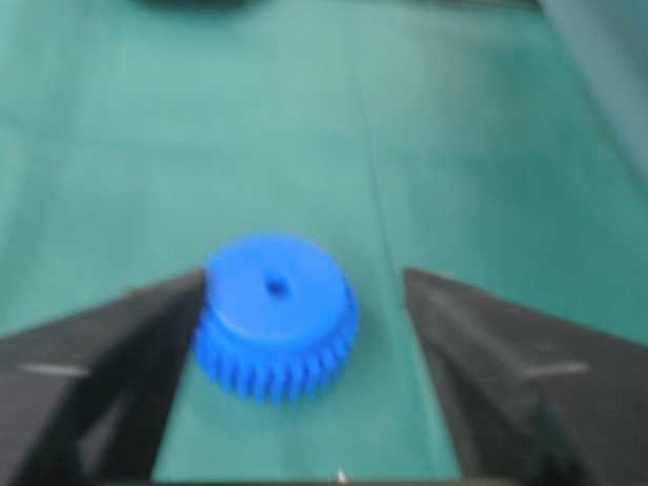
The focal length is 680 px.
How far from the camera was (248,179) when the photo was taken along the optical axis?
0.449m

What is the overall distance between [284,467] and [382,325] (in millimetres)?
101

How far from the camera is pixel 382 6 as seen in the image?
62.3 cm

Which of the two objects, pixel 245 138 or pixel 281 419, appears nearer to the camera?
pixel 281 419

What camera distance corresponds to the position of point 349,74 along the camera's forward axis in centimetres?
54.7

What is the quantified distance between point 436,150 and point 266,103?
0.129m

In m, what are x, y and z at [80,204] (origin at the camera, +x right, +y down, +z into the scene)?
(-0.148, -0.023, 0.416)

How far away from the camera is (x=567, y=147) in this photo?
52.0 cm

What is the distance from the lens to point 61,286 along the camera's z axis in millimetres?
373

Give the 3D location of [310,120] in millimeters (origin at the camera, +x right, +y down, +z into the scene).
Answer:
(-10, -89, 501)

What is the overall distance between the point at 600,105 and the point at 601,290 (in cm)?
18.8

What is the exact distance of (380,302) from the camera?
1.302 ft

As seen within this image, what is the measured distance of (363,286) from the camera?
0.402 m

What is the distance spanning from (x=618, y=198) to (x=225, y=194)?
0.911ft

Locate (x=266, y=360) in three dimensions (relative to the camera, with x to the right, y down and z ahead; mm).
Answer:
(-28, 57, 330)

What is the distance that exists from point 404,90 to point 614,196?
0.176 m

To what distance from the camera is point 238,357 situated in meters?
0.330

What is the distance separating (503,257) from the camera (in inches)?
17.12

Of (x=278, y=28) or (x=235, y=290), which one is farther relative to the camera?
(x=278, y=28)

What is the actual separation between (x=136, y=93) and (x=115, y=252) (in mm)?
154

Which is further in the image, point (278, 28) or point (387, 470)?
point (278, 28)
